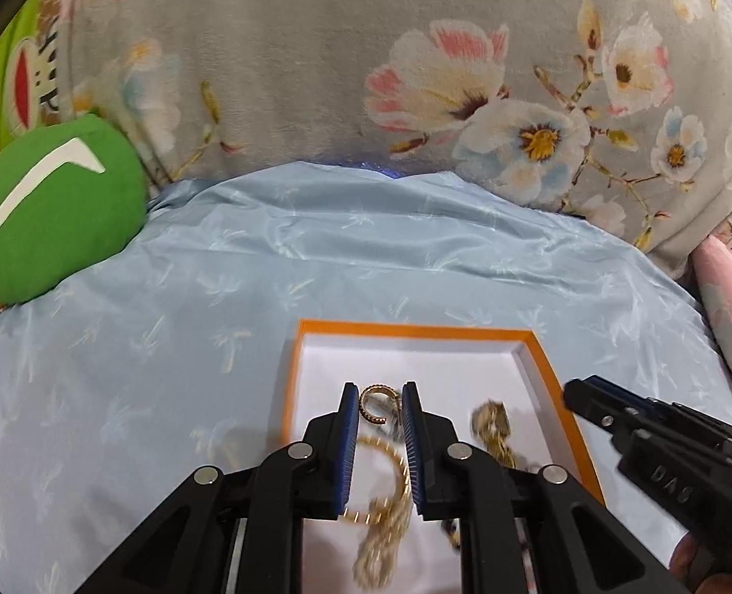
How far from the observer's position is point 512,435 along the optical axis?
20.6 centimetres

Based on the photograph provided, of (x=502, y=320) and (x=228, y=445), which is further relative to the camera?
(x=502, y=320)

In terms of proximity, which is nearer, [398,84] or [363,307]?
[363,307]

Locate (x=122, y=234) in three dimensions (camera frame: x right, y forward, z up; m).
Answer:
(-0.349, 0.341, 0.093)

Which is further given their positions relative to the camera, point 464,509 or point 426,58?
point 426,58

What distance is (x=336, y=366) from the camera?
24.4 cm

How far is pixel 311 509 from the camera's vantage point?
0.060 meters

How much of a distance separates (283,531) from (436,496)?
0.038 metres

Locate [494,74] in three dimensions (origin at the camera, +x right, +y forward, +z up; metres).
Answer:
(0.162, 0.307, 0.294)

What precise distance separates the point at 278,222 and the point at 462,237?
230 mm

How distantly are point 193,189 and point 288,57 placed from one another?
0.249m

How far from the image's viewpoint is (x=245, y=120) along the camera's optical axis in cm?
36.6

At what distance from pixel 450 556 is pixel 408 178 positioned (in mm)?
386

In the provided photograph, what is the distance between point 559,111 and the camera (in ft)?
1.069

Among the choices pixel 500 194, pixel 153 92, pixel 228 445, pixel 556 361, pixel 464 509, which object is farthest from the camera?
pixel 500 194

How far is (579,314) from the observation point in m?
0.328

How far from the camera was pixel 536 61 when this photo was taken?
0.918 ft

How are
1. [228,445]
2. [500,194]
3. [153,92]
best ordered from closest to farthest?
[228,445], [153,92], [500,194]

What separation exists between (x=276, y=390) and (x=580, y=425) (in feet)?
0.858

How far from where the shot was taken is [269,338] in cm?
26.0

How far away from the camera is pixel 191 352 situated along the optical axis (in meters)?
0.235

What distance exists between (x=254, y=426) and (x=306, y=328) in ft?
0.284

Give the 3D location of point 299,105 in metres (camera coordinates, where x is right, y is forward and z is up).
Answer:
(-0.092, 0.359, 0.259)
